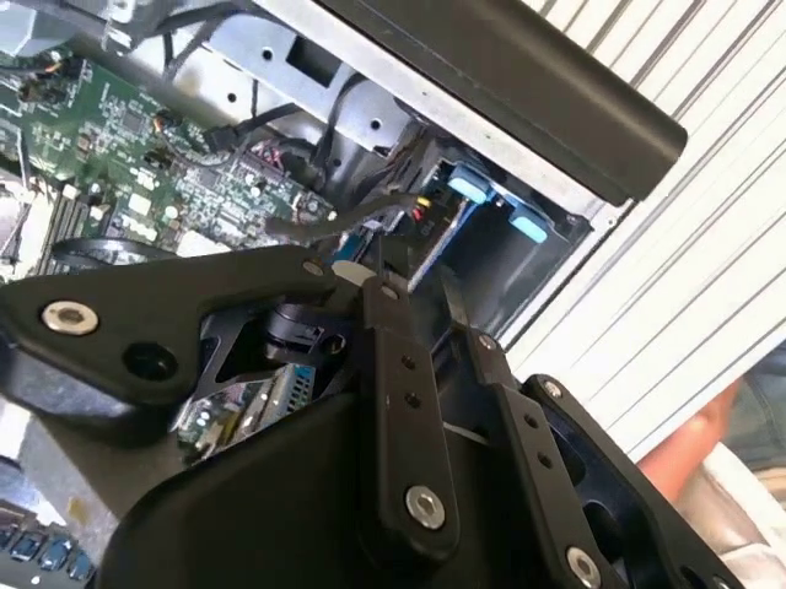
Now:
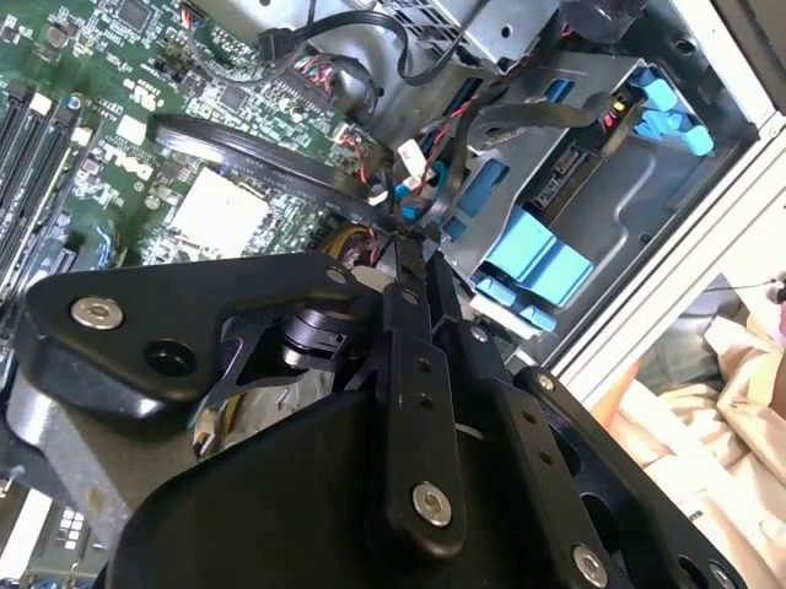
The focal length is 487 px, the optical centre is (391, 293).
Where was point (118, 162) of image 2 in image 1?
[132, 228]
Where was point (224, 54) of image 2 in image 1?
[198, 144]
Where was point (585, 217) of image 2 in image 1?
[486, 288]
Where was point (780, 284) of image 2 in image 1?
out of view
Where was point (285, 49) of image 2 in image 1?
[232, 141]
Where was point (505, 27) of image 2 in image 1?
[373, 121]
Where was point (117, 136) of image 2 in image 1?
[129, 209]
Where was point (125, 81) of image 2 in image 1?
[131, 169]
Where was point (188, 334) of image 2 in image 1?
on the gripper
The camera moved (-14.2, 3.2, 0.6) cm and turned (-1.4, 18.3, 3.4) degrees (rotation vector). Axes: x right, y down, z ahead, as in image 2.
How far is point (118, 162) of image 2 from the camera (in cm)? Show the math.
Same point in image 1: (132, 228)
Lens distortion: small
With the camera's turn undone = (132, 228) rotated by (1.4, -18.3, -3.4) degrees = (-126, 221)
Shift in x = -126 − 118 = -244 px
Pixels from centre = -126 − 391 = -517 px
Depth = (focal length × move right − pixels from centre × move ahead) / shift = (487 × (-14.2) − (-517) × 0.6) / (-244) = (-6915.4 − (-310.2)) / (-244) = -6605.2 / (-244) = 27.1 cm
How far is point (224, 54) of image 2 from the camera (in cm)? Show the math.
Same point in image 1: (198, 144)
Lens distortion: small
With the camera's turn undone = (198, 144) rotated by (1.4, -18.3, -3.4) degrees = (-31, 117)
Shift in x = -31 − 224 = -255 px
Pixels from centre = -31 − 391 = -422 px
Depth = (focal length × move right − pixels from centre × move ahead) / shift = (487 × (-14.2) − (-422) × 0.6) / (-255) = (-6915.4 − (-253.2)) / (-255) = -6662.2 / (-255) = 26.1 cm
